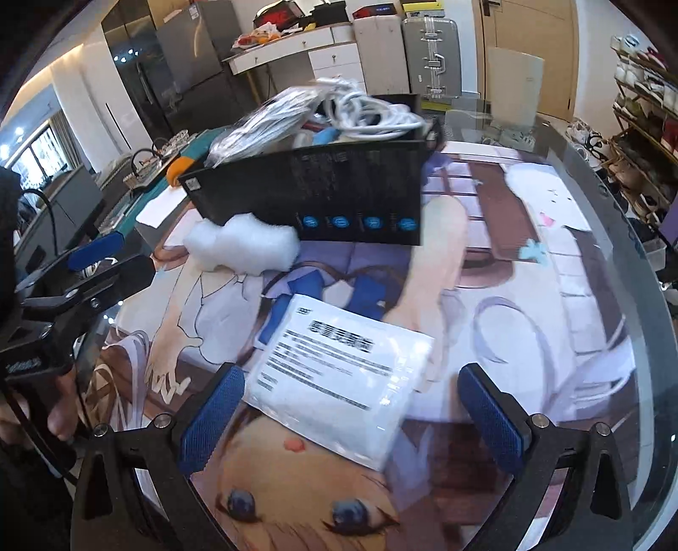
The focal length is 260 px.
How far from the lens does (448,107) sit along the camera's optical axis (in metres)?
1.307

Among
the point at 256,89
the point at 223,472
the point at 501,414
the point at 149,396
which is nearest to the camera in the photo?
the point at 501,414

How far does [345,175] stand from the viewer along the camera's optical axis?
0.134 meters

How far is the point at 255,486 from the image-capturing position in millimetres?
99

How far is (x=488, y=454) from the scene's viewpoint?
0.299ft

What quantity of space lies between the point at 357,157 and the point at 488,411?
0.132m

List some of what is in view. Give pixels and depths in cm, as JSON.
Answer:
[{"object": "flat white packet", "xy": [339, 377], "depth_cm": 12.1}]

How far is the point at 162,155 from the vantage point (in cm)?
65.6

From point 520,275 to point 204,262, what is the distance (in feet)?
0.746

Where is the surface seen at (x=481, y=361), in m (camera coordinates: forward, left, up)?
(0.118, -0.066, -0.034)

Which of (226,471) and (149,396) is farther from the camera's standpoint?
(149,396)

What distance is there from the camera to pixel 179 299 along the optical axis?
18.2 cm

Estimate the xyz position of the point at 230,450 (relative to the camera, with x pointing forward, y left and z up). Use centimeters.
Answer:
(11.1, 6.5, -8.4)

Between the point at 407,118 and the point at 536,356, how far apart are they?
145 mm

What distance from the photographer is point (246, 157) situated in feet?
0.443

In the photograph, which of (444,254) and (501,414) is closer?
(501,414)

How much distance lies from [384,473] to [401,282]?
10.5cm

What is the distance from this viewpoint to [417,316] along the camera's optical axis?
0.139 m
